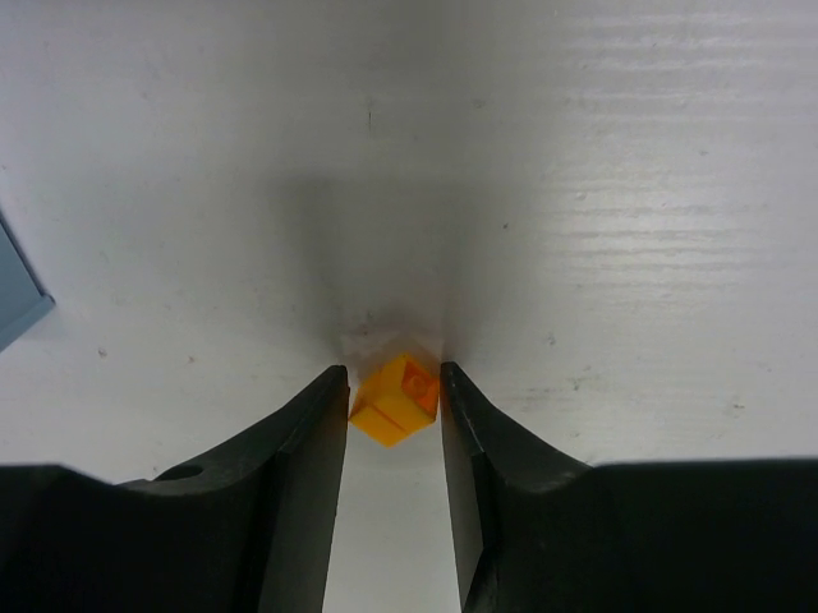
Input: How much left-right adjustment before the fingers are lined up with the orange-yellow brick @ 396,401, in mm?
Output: right: 1
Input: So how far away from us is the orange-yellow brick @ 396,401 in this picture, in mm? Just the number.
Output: 140
